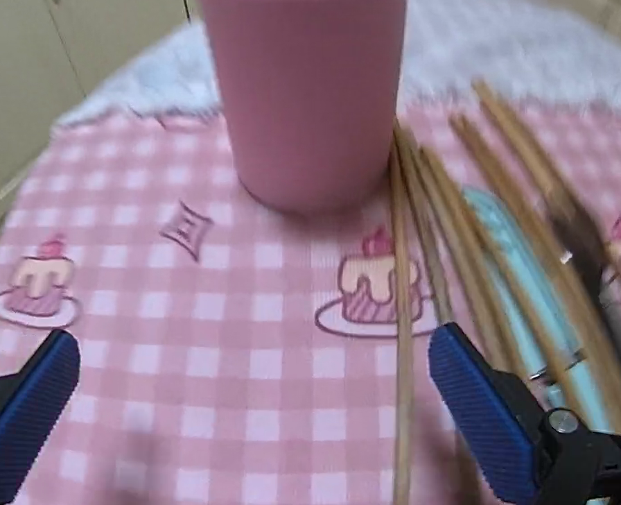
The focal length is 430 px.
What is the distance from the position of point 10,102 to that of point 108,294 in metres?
0.995

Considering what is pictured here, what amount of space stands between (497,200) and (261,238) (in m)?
0.118

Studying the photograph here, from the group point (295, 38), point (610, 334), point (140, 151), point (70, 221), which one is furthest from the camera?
point (140, 151)

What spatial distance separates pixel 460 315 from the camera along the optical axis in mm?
170

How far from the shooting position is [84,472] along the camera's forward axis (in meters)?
0.130

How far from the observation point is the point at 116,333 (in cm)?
16.4

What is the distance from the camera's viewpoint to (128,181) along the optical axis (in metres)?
0.208

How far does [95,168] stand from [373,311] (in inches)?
6.56

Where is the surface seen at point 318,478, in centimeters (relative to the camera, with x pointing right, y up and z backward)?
(0.5, -8.0, -13.6)

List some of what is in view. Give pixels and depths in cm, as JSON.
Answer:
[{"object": "pink cup", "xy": [305, 73], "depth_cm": 13.7}, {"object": "light blue utensil", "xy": [543, 295], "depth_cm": 16.9}, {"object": "dark spoon", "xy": [589, 246], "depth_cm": 18.0}, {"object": "pink checked cloth", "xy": [194, 371], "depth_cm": 15.7}]

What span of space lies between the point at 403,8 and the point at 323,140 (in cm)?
6.0

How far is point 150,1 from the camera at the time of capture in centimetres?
102.7

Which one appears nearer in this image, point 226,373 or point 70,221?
point 226,373

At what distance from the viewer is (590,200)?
20.3 cm

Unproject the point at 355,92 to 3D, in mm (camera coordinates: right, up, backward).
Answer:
(17, 57, -147)

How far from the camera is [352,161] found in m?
0.176

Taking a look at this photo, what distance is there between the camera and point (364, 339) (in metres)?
0.166

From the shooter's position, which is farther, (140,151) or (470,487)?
(140,151)
